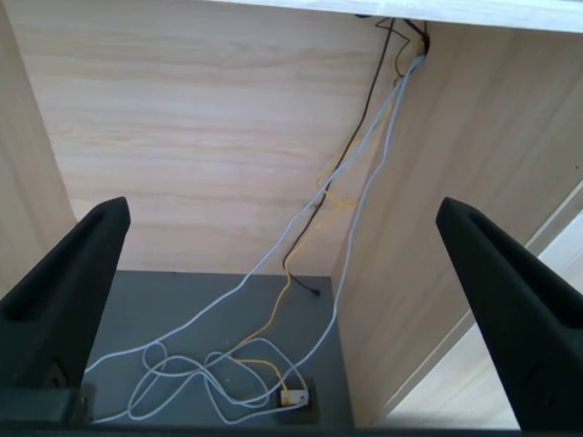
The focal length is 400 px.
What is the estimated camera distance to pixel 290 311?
3.758ft

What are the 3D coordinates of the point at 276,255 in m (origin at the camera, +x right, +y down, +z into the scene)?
(-0.044, 0.107, 1.154)

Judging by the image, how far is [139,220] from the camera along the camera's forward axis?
103.7 cm

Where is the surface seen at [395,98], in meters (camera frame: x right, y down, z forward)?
(0.199, -0.230, 0.820)

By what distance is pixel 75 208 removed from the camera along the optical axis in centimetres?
98.6

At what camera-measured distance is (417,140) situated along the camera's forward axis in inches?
30.11

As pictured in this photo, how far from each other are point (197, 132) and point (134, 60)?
0.188 meters

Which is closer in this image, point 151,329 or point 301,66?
point 301,66

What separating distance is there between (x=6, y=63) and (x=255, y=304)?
2.602ft

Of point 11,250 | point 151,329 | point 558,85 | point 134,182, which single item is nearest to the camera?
point 558,85

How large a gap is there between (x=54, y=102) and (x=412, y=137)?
70.0cm

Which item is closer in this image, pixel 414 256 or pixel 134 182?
pixel 414 256

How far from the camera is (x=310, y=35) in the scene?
754mm

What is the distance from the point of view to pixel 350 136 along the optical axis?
0.907 meters

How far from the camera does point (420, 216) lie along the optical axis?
74.1 cm

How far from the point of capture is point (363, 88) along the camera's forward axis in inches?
32.70

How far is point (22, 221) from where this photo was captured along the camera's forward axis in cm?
74.9

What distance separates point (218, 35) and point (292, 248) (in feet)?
1.942

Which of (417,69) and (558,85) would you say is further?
(417,69)

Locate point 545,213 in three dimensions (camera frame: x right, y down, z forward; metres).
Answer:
(0.277, -0.005, 0.477)

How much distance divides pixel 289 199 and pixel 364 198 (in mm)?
180

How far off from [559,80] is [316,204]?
61.1 centimetres

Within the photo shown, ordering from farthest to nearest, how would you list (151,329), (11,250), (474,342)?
1. (151,329)
2. (11,250)
3. (474,342)
